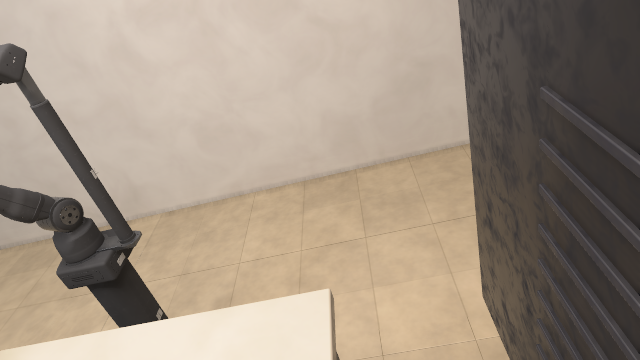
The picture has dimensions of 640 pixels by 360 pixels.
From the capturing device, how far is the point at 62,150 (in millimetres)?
1322

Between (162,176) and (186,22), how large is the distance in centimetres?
119.0

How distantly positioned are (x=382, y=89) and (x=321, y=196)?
856 mm

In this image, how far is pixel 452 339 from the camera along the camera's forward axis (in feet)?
5.968

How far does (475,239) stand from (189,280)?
1.714 meters

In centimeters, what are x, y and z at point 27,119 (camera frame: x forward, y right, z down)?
(296.7, -206.7, -42.8)

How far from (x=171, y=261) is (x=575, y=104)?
2.810 metres

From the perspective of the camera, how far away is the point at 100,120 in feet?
9.756

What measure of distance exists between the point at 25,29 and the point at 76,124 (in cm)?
66.3

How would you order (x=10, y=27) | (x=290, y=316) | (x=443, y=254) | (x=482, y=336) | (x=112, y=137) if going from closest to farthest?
(x=290, y=316) → (x=482, y=336) → (x=443, y=254) → (x=10, y=27) → (x=112, y=137)

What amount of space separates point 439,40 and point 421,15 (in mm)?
203

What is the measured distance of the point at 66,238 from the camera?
1.476 m

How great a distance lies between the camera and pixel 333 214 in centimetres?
279.1

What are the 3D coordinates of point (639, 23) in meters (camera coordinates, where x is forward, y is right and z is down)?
(0.269, 0.205, -0.100)

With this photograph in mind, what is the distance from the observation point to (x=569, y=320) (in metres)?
0.500

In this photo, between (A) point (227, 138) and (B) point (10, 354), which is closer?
(B) point (10, 354)

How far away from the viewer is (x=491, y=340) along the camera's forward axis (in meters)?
1.769

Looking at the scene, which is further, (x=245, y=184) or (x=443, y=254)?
(x=245, y=184)

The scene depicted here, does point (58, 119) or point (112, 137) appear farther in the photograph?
point (112, 137)

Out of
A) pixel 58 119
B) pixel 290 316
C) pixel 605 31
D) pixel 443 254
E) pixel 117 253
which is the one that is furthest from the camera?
pixel 443 254

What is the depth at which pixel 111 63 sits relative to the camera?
2758 mm

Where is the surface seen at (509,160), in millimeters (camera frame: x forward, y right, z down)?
(587, 265, -27)

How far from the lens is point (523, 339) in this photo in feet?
2.391
